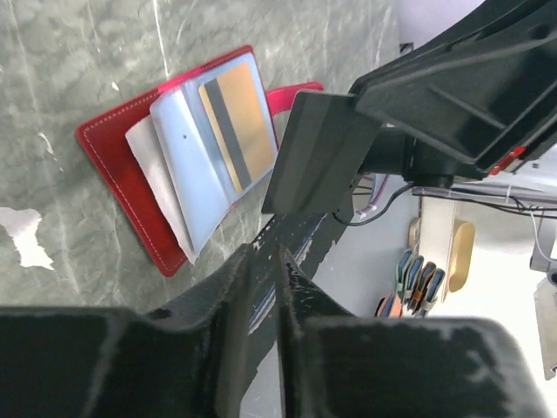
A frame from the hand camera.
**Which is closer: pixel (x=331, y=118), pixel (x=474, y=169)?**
Pixel (x=331, y=118).

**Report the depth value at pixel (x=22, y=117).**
15.4 centimetres.

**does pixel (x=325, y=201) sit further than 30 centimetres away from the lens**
No.

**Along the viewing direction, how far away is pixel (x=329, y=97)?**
16.1 centimetres.

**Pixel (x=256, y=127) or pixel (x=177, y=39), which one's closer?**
Pixel (x=177, y=39).

